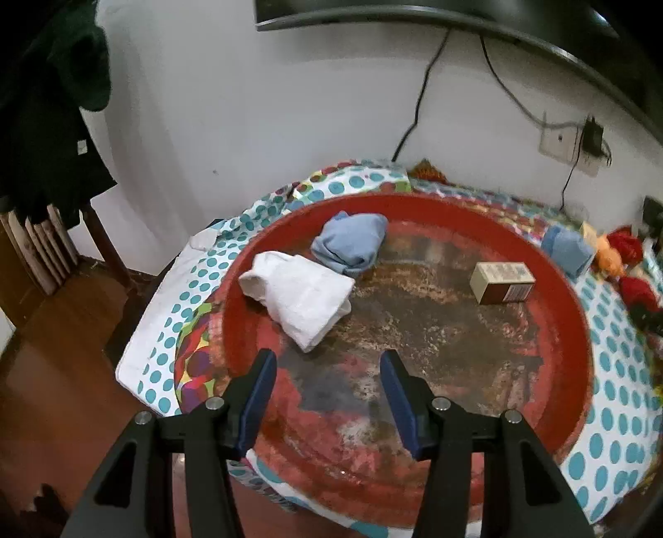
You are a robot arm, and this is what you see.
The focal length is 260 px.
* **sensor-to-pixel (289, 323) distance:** 0.17 m
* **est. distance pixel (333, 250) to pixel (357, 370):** 0.10 m
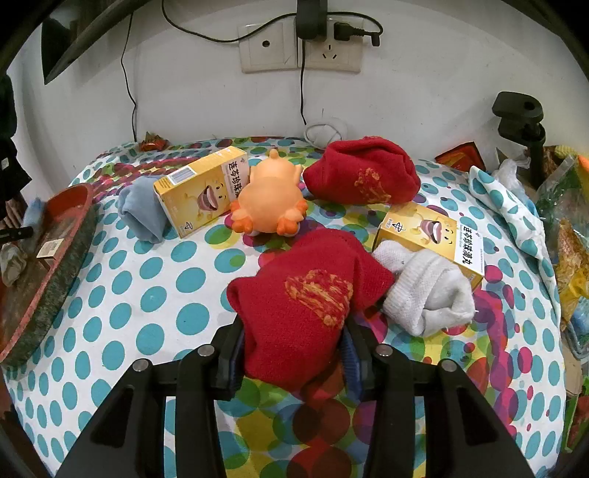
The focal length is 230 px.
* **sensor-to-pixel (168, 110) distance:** 0.32 m
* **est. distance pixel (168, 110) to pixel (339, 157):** 0.36 m
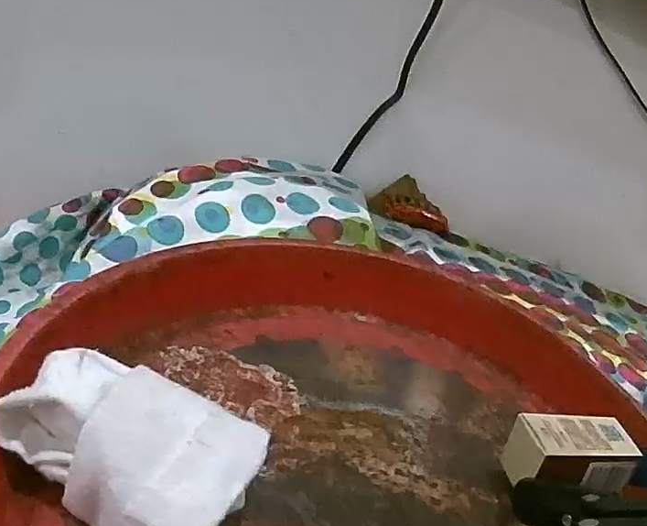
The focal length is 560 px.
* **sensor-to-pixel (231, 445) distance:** 0.16 m
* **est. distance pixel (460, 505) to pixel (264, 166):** 0.31 m
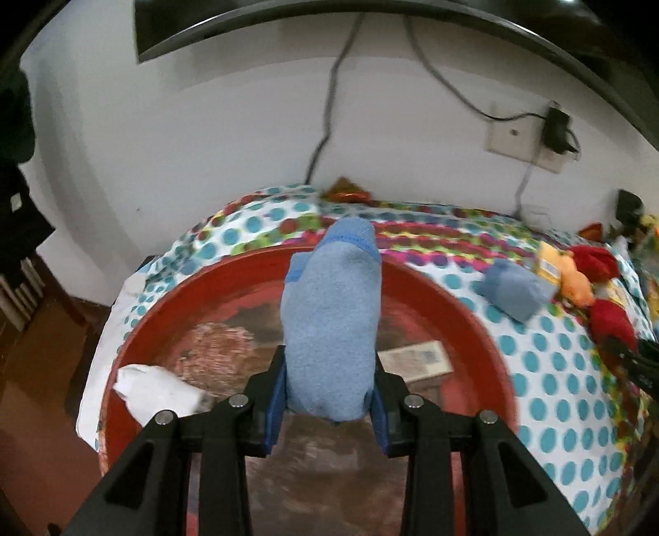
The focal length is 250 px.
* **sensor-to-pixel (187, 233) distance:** 0.47 m
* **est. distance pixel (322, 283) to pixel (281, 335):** 0.14 m
